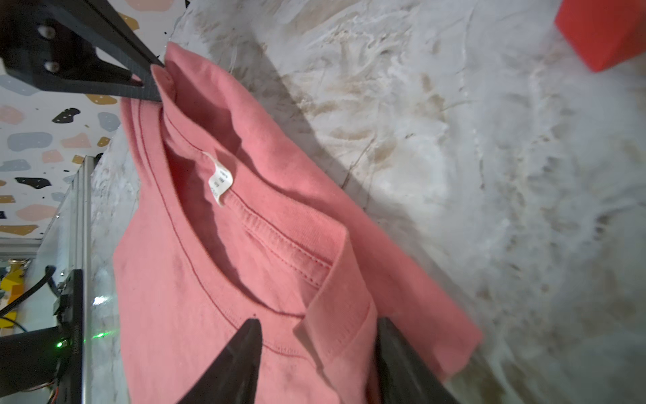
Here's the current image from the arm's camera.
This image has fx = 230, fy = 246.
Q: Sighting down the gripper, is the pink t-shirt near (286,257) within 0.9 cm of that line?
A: nope
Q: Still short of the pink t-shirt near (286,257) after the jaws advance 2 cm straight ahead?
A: yep
